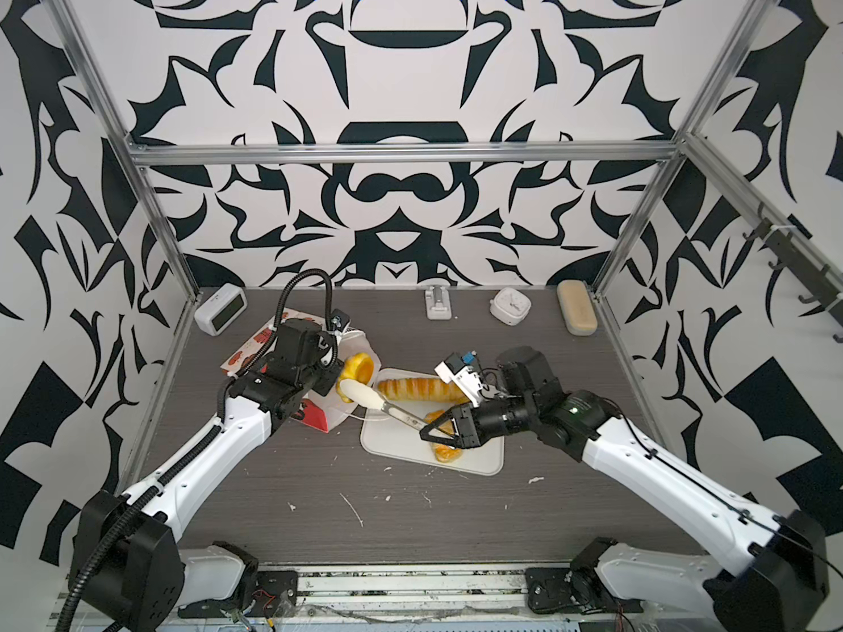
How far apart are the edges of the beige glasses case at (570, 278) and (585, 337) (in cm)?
18.3
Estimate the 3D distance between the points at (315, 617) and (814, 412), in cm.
85.9
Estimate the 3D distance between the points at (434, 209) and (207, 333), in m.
0.66
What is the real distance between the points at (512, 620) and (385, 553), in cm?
23.8
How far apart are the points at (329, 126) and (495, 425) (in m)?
0.70
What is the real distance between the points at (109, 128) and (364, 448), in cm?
85.3
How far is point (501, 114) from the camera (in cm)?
90.5
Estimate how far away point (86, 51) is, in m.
0.80
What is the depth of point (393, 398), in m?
0.99
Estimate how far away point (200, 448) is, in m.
0.48
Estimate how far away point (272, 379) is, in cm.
61.5
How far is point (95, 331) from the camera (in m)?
0.88
